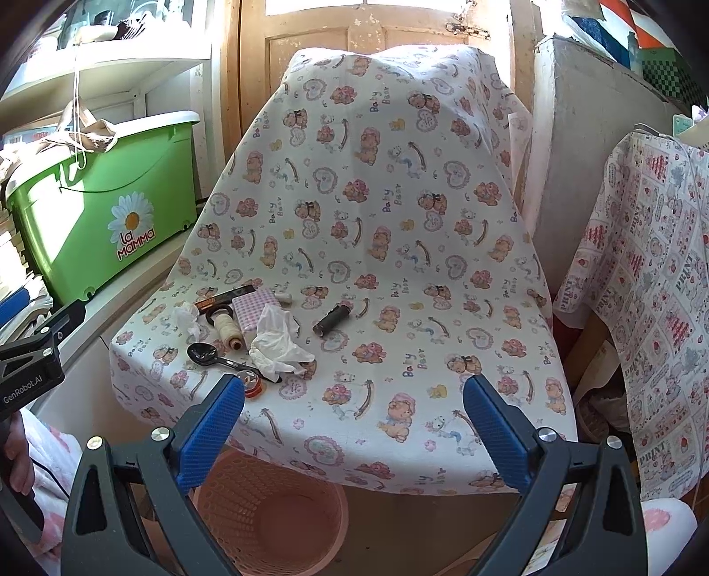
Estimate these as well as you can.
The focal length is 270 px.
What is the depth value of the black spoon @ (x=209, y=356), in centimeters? 25.2 cm
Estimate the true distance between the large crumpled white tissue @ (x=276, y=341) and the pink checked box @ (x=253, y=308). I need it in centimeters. 5.8 cm
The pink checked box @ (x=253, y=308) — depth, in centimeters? 28.7 cm
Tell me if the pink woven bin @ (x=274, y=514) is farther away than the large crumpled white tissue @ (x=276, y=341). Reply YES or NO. YES
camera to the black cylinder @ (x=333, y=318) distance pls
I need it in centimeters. 30.1 cm
